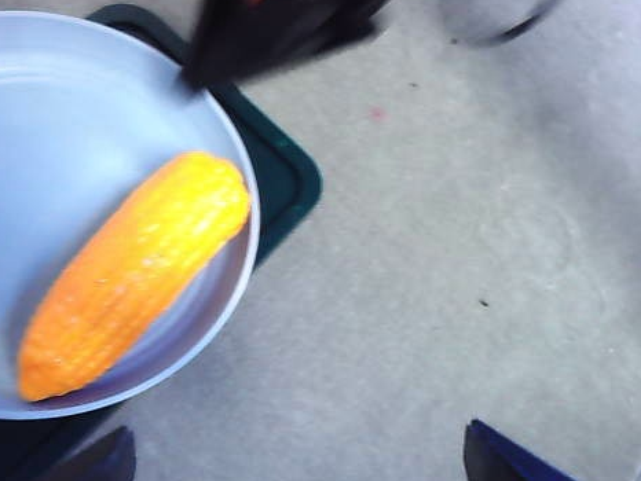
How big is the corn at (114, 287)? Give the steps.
Real span: about 13.9 cm
Endpoints: (19, 391), (230, 163)
Apparent span = sqrt((230 - 19)^2 + (391 - 163)^2) = 311 px
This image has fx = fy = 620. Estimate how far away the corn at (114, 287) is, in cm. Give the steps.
Distance = focal length * real span / apparent span = 620 * 13.9 / 311 = 27.7 cm
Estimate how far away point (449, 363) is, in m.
0.349
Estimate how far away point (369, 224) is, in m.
0.366
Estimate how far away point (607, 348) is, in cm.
38.2
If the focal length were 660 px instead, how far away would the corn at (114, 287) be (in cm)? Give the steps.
Distance = focal length * real span / apparent span = 660 * 13.9 / 311 = 29.5 cm
